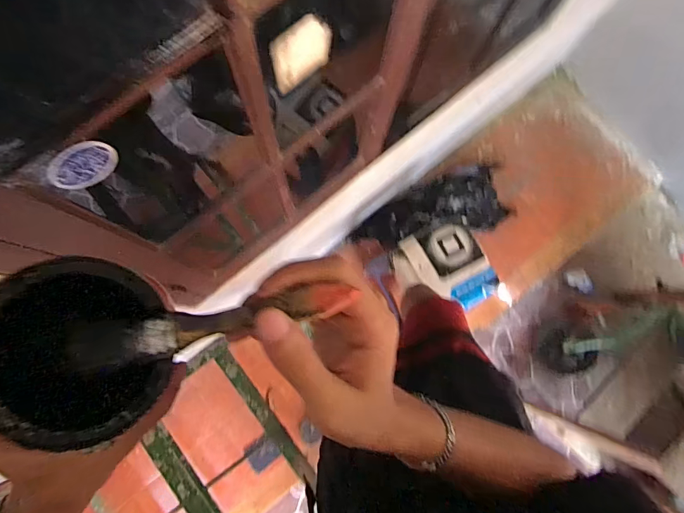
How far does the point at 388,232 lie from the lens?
6.596 ft

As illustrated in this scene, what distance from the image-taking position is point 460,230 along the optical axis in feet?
4.927

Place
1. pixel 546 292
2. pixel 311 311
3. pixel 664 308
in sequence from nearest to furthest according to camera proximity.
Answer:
pixel 311 311 < pixel 664 308 < pixel 546 292

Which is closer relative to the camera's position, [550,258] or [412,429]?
[412,429]

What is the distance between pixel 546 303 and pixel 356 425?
212.1cm

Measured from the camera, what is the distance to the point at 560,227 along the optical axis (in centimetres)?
209.4

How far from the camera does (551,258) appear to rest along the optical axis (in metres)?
2.079

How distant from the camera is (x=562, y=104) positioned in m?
2.134

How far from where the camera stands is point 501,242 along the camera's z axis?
81.73 inches

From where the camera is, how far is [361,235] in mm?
2021

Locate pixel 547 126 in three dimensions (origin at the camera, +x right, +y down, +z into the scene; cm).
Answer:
(103.8, -66.0, 217.4)

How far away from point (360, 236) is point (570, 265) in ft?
3.421

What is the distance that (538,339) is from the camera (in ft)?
6.797

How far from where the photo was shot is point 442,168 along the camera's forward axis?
2.091m

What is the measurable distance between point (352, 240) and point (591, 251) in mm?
1183

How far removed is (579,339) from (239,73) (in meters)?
2.071

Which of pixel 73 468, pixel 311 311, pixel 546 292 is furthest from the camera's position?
pixel 546 292

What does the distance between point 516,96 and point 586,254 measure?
85.7 cm

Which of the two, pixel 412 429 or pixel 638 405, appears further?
pixel 638 405

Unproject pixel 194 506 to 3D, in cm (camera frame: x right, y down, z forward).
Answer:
(-20.4, 34.5, 55.4)

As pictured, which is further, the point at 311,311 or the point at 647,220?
the point at 647,220

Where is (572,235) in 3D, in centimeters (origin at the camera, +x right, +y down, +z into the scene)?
(112.7, -10.1, 211.6)

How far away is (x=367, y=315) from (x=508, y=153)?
2156 millimetres
